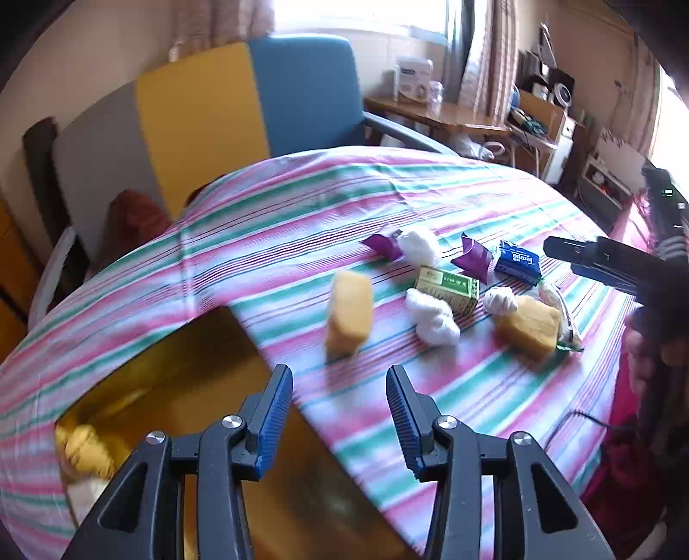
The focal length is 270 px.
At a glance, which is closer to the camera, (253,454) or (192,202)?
(253,454)

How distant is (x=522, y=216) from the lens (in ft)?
1.33

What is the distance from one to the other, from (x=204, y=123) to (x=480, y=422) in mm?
923

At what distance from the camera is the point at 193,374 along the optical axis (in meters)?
0.23

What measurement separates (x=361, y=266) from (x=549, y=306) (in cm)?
23.6

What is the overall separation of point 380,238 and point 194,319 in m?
0.23

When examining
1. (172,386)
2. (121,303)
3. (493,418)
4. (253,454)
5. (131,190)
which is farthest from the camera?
(131,190)

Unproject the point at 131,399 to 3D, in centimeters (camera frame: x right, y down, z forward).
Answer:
(-21.9, 10.4, 20.2)

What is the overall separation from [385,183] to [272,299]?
271 millimetres

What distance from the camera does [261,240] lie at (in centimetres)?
34.8

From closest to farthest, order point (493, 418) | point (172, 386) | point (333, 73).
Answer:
1. point (493, 418)
2. point (172, 386)
3. point (333, 73)

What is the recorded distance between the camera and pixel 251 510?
156mm

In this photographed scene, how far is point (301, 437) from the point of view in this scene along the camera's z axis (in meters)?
0.20

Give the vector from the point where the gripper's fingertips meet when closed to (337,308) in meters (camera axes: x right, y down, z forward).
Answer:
(-0.001, -0.029, 0.082)

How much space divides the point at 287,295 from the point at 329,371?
0.333 ft

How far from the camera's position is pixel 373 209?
387 mm

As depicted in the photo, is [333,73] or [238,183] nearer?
[238,183]

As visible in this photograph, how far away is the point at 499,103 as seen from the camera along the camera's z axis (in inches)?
39.91

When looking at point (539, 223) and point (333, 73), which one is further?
point (333, 73)

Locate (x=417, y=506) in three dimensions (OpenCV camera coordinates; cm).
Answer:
(6.2, 16.1, 15.4)

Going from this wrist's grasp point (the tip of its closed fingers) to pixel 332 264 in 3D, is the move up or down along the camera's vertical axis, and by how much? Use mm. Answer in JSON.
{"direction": "up", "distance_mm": 79}

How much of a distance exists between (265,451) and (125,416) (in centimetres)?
25.0

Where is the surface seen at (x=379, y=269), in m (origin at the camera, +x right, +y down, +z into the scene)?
(0.049, -0.038, 0.316)

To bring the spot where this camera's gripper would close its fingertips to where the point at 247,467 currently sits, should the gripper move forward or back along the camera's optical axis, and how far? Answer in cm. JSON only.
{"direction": "back", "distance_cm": 6.7}

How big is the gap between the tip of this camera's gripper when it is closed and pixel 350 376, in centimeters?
10.7

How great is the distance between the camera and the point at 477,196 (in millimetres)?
434

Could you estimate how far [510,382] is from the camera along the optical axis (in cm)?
21.8
